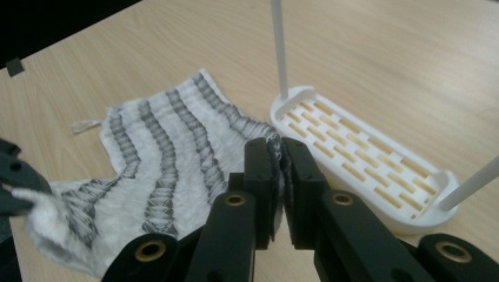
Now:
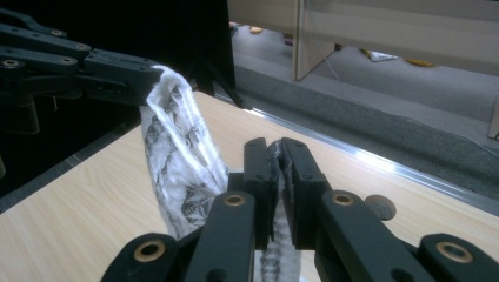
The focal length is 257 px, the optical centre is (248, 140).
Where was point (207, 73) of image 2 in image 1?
out of view
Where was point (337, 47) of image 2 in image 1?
out of view
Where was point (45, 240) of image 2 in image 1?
[87, 74]
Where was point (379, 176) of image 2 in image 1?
out of view
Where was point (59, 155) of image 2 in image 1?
hidden
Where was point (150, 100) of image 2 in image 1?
moved
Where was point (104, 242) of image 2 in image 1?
[152, 81]
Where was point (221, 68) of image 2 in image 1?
out of view
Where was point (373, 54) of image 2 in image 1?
out of view
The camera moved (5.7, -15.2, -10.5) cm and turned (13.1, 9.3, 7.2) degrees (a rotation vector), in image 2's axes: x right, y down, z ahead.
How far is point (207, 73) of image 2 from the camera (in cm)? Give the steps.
Match in image 1: out of view, so can't triangulate
Estimated depth ~ 164.9 cm
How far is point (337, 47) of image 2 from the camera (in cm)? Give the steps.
Match in image 1: out of view, so can't triangulate
Estimated depth ~ 215.9 cm
